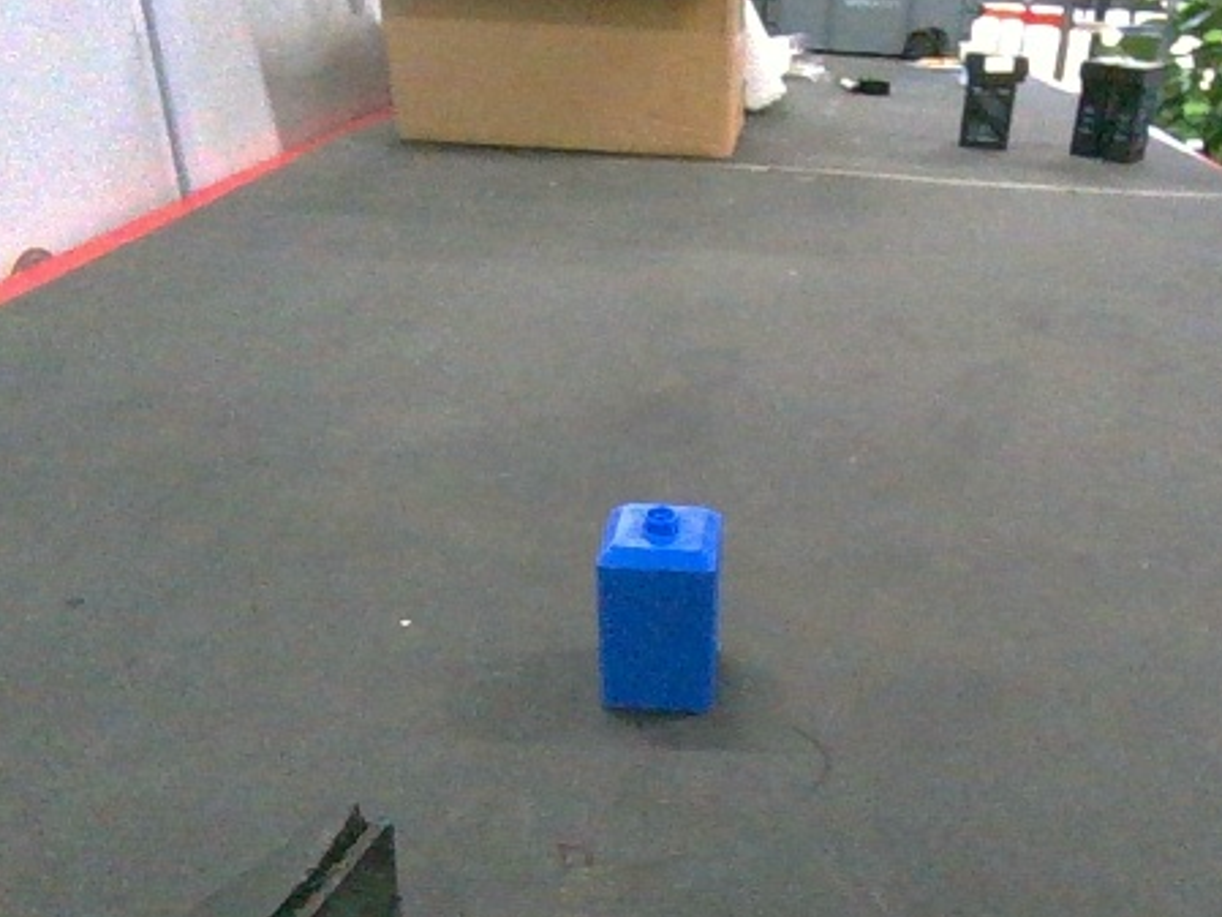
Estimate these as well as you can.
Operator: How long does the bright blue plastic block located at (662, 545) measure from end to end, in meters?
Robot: Approximately 0.080 meters.
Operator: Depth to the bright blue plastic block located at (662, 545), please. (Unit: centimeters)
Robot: 41.0 centimeters, roughly.
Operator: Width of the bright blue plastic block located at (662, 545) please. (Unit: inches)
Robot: Probably around 1.7 inches.
